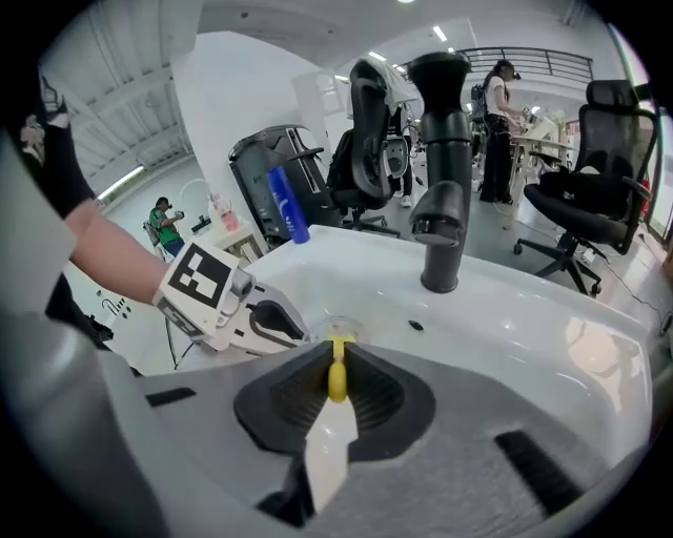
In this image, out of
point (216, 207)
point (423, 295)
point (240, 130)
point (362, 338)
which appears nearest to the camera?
point (423, 295)

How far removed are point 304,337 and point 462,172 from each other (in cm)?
26.3

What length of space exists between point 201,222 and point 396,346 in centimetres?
295.8

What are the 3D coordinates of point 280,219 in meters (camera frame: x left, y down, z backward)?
(0.492, -0.364, -1.247)

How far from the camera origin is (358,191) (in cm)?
85.2

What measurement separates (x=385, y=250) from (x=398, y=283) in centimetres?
7.6

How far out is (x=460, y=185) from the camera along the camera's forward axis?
0.330 ft

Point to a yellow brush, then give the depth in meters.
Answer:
[337,371], 0.089 meters

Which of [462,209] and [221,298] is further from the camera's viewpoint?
[221,298]

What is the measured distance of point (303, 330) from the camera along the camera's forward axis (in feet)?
0.719

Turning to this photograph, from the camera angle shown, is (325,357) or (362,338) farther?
(362,338)

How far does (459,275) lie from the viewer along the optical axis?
0.177 m

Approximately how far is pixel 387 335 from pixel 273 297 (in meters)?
0.170

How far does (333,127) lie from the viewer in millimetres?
1800

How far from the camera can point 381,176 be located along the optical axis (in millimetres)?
846

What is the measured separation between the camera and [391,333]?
0.202m

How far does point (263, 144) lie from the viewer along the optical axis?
94.6 cm

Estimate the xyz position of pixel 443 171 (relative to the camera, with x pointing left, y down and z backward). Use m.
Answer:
(-0.085, -0.074, -0.104)
